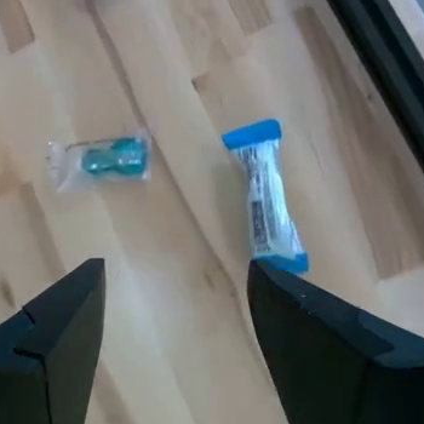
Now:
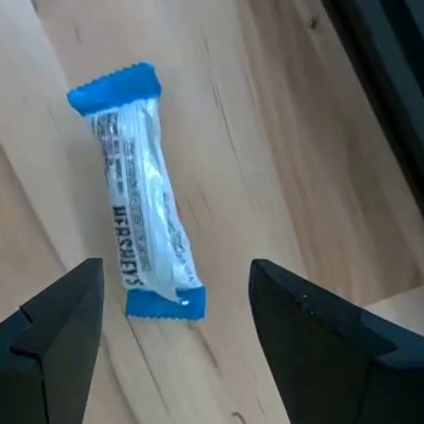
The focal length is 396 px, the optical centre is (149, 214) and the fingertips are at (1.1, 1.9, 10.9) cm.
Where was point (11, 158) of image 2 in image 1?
[175, 175]
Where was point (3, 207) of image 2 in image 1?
[168, 206]
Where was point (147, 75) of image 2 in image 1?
[274, 125]
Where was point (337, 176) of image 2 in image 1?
[389, 187]
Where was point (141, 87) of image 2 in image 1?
[270, 132]
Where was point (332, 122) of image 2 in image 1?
[385, 156]
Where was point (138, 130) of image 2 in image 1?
[269, 156]
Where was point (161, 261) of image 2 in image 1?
[284, 233]
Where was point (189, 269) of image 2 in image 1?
[299, 240]
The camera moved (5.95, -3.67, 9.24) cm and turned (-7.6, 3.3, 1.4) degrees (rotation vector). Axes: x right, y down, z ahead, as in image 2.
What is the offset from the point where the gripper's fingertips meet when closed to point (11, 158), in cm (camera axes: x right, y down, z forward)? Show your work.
Match in image 1: (175, 175)
Lens distortion: small
Without the rotation = (175, 175) rotated by (7.6, -3.3, -1.4) degrees = (151, 121)
Parallax in x = 151 − 11 = 140 px
Pixels from centre = 151 − 149 = 2 px
Depth = (focal length × move right − pixels from centre × move ahead) / parallax = (396 × 5.95 − 2 × 9.24) / 140 = (2356.2 − 18.48) / 140 = 2337.72 / 140 = 16.7 cm
Right of the camera = (x − centre x) × depth / focal length = (11 − 149) × 16.7 / 396 = -5.8 cm
Down from the camera = (y − centre y) × depth / focal length = (158 − 214) × 16.7 / 396 = -2.4 cm
From the fingertips = (right, down, depth) − fingertips = (-5.8, -2.4, 16.7) − (1.1, 1.9, 10.9) = (-6.9, -4.3, 5.8) cm
Is that point where the fingertips would close? no
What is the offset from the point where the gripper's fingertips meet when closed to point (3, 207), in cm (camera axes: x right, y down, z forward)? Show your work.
Match in image 1: (168, 206)
Lens distortion: small
Without the rotation = (168, 206) rotated by (7.6, -3.3, -1.4) degrees = (144, 153)
Parallax in x = 144 − 3 = 141 px
Pixels from centre = 144 − 149 = -5 px
Depth = (focal length × move right − pixels from centre × move ahead) / parallax = (396 × 5.95 − (-5) × 9.24) / 141 = (2356.2 − (-46.2)) / 141 = 2402.4 / 141 = 17.0 cm
Right of the camera = (x − centre x) × depth / focal length = (3 − 149) × 17.0 / 396 = -6.3 cm
Down from the camera = (y − centre y) × depth / focal length = (207 − 214) × 17.0 / 396 = -0.3 cm
From the fingertips = (right, down, depth) − fingertips = (-6.3, -0.3, 17.0) − (1.1, 1.9, 10.9) = (-7.4, -2.2, 6.1) cm
Is that point where the fingertips would close? no
